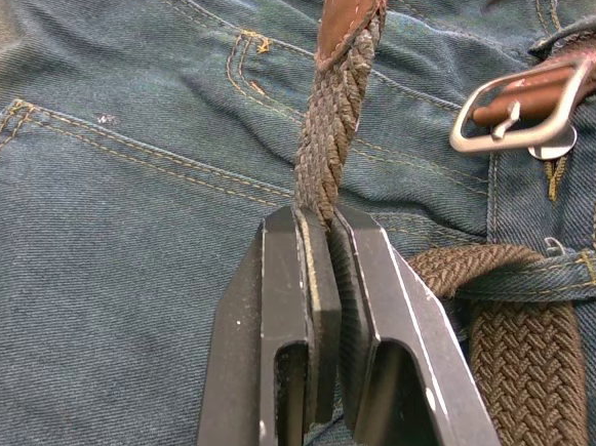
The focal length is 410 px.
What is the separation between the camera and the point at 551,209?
15.4 cm

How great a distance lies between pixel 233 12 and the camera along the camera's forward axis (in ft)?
0.691

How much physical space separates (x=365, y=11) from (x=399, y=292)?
5.9cm

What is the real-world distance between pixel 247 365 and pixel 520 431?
9.8 cm

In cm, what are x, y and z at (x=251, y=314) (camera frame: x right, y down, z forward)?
(-0.7, 1.4, 6.2)

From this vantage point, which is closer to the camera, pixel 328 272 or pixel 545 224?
pixel 328 272

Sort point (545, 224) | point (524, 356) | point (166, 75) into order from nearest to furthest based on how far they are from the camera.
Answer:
point (524, 356), point (545, 224), point (166, 75)

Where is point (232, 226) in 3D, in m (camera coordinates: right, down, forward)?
(-0.027, 0.001, 0.166)

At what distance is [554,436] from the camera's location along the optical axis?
112 mm

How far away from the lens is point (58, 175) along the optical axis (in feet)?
0.551

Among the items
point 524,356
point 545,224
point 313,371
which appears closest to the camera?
point 313,371

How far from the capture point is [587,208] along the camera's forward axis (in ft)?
0.470

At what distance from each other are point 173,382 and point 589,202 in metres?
0.160

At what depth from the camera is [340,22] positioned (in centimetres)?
8.9

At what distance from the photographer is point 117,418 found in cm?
13.3

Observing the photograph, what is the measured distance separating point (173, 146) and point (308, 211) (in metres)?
0.118

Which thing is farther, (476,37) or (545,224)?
(476,37)

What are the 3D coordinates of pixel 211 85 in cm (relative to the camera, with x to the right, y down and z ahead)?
(-4.2, -6.7, 19.3)

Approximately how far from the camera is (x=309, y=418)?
2.60 inches

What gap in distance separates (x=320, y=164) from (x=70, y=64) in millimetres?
170

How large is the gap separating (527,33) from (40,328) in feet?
0.895

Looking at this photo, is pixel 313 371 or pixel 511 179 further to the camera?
pixel 511 179

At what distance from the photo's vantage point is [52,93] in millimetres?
184
